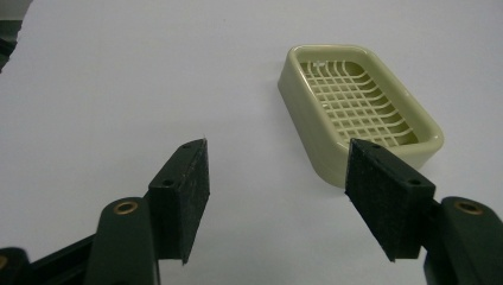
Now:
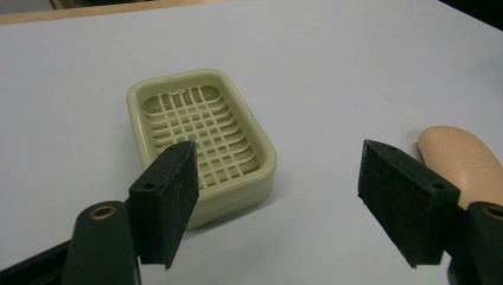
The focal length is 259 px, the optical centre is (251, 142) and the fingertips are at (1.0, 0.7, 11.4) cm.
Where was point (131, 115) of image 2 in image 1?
[296, 73]
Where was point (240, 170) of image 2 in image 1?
[396, 141]
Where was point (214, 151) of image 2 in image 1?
[368, 121]
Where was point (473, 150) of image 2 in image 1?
out of view
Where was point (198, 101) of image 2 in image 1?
[343, 74]
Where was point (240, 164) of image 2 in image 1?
[395, 136]
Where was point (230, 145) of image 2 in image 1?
[382, 118]
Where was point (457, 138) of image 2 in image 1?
out of view
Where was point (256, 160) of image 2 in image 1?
[412, 135]
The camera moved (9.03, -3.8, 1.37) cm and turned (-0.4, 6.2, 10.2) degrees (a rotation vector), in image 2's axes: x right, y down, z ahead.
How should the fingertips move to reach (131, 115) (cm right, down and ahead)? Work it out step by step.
In image 1: (296, 73)
Lens distortion: small
Corrected for the turn = (296, 73) rotated by (0.4, -6.2, -10.2) degrees = (255, 67)
Shift in x = 255 - 131 = 124 px
Pixels from centre = 255 - 251 = 4 px
Depth = (focal length * move right - pixels from centre * move ahead) / shift = (259 * 9.03 - 4 * 1.37) / 124 = (2338.77 - 5.48) / 124 = 2333.29 / 124 = 18.8 cm
Right of the camera = (x - centre x) * depth / focal length = (131 - 251) * 18.8 / 259 = -8.7 cm
Down from the camera = (y - centre y) * depth / focal length = (115 - 142) * 18.8 / 259 = -2.0 cm
From the fingertips = (right, down, depth) - fingertips = (-8.7, -2.0, 18.8) - (1.0, 0.7, 11.4) = (-9.7, -2.7, 7.4) cm
Is that point where the fingertips would close? no
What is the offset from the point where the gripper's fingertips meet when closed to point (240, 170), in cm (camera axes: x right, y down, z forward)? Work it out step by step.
In image 1: (396, 141)
Lens distortion: small
Corrected for the turn = (396, 141) rotated by (0.4, -6.2, -10.2) degrees = (359, 117)
Shift in x = 359 - 240 = 119 px
Pixels from centre = 359 - 251 = 108 px
Depth = (focal length * move right - pixels from centre * move ahead) / shift = (259 * 9.03 - 108 * 1.37) / 119 = (2338.77 - 147.96) / 119 = 2190.81 / 119 = 18.4 cm
Right of the camera = (x - centre x) * depth / focal length = (240 - 251) * 18.4 / 259 = -0.8 cm
Down from the camera = (y - centre y) * depth / focal length = (170 - 142) * 18.4 / 259 = 2.0 cm
From the fingertips = (right, down, depth) - fingertips = (-0.8, 2.0, 18.4) - (1.0, 0.7, 11.4) = (-1.8, 1.3, 7.0) cm
Is that point where the fingertips would close? no
